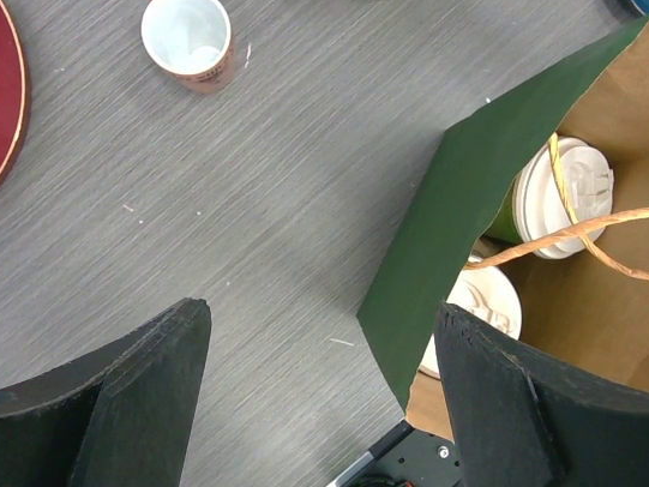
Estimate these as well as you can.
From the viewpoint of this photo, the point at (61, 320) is 0.451 meters away.
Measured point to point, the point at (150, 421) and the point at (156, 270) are 0.377 meters apart.
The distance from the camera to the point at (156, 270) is 0.455 meters.
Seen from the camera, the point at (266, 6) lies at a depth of 0.457 meters.
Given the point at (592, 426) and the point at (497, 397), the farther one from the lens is the point at (497, 397).
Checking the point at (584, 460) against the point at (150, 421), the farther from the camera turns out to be the point at (150, 421).
